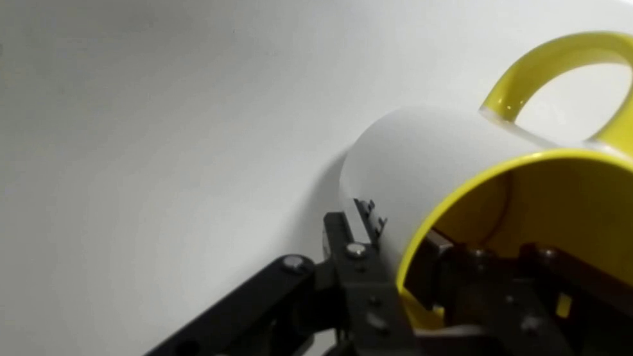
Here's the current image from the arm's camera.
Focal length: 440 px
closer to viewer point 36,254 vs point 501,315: point 501,315
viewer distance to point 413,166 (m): 0.142
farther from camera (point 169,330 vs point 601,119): point 169,330
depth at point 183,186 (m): 0.239
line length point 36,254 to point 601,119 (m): 0.316
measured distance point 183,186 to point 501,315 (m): 0.184
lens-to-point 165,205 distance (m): 0.243
